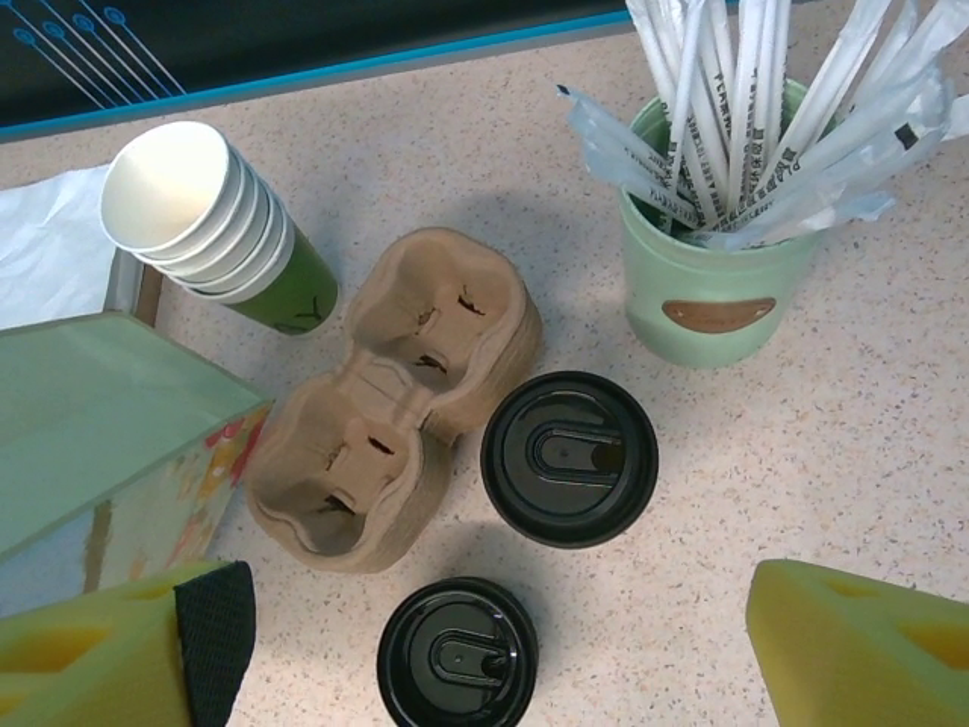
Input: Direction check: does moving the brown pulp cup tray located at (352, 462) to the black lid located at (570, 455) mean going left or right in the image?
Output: right
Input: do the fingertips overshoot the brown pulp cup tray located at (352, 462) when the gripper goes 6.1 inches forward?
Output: no
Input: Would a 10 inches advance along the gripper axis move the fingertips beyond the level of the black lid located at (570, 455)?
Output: yes
